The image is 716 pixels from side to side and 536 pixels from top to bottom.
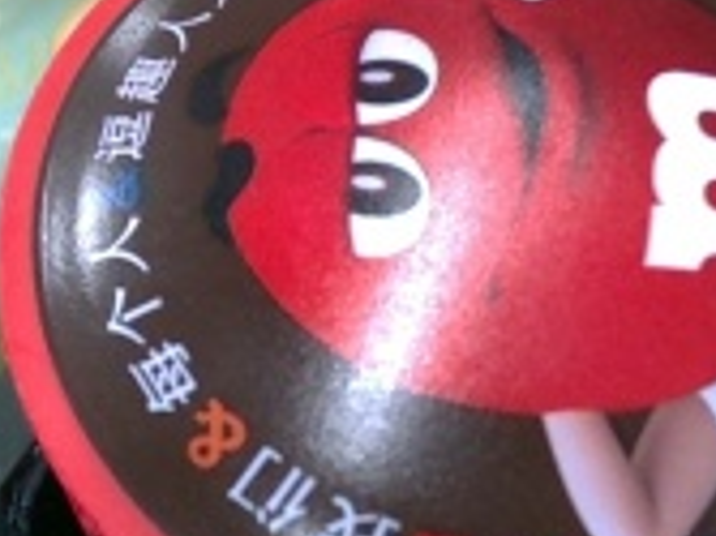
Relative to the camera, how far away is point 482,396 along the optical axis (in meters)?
0.042

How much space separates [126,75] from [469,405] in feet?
0.090

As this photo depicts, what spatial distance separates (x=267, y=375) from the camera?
4.3cm

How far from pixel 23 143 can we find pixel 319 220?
0.018 m

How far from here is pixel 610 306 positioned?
4.5 centimetres

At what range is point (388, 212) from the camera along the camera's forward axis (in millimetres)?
47

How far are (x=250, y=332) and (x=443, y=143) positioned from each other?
0.57 inches

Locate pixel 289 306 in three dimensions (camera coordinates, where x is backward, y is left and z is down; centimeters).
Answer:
(-4.5, 0.3, 0.2)

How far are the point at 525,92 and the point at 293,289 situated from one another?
0.057ft

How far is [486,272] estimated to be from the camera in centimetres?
4.5

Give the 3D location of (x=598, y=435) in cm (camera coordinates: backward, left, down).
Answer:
(-4.1, -1.1, 0.8)

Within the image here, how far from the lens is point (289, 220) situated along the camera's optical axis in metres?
0.047

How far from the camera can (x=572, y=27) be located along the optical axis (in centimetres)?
5.5

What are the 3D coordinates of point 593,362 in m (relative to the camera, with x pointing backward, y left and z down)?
(-0.043, -0.011, 0.004)

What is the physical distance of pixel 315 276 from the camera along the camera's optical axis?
45 mm

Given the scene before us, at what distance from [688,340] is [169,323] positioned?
25mm

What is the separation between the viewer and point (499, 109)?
0.167 ft
